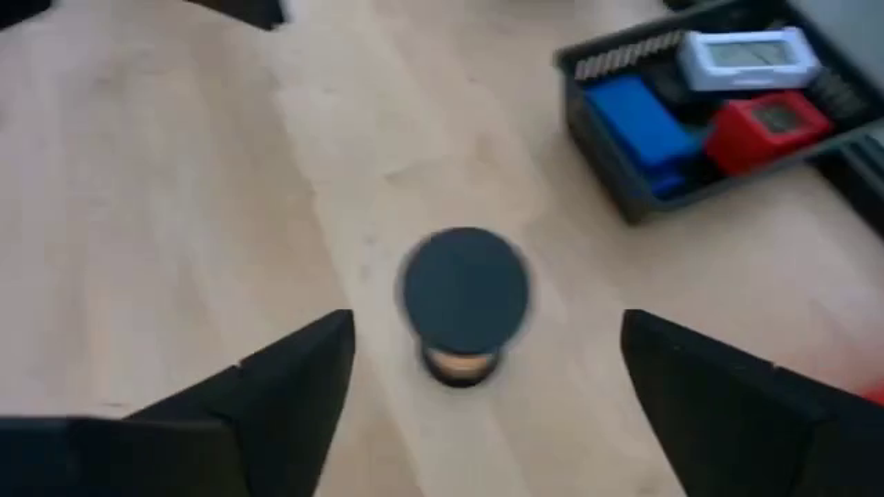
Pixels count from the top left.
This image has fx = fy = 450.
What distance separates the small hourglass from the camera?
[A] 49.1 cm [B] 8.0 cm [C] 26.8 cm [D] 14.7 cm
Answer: [D]
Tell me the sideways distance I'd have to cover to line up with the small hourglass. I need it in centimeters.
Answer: Left: 0.3 cm.
